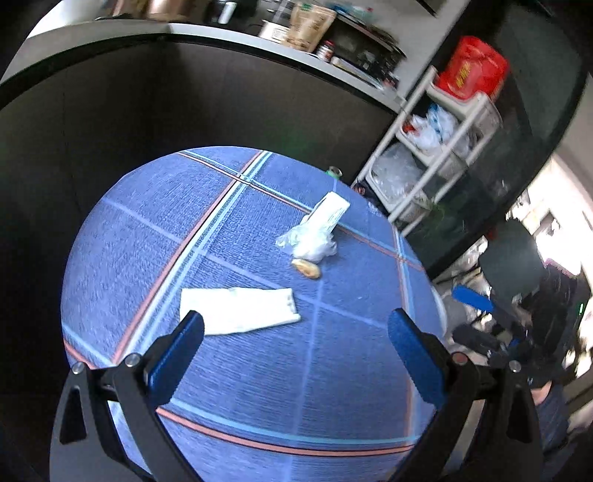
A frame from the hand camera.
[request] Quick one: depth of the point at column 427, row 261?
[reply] 101.7 cm
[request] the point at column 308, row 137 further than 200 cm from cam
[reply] no
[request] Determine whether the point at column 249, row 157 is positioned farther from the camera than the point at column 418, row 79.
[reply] no
